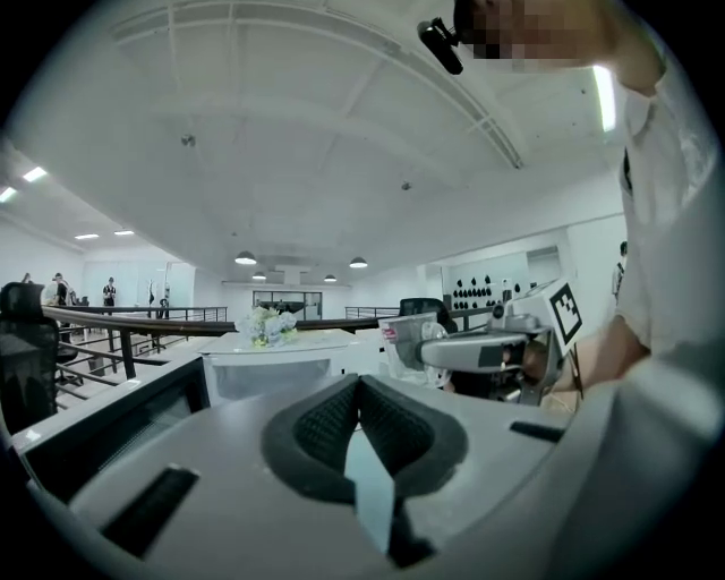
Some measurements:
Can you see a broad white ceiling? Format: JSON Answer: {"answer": true}
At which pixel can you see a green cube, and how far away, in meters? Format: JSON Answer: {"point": null, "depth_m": null}
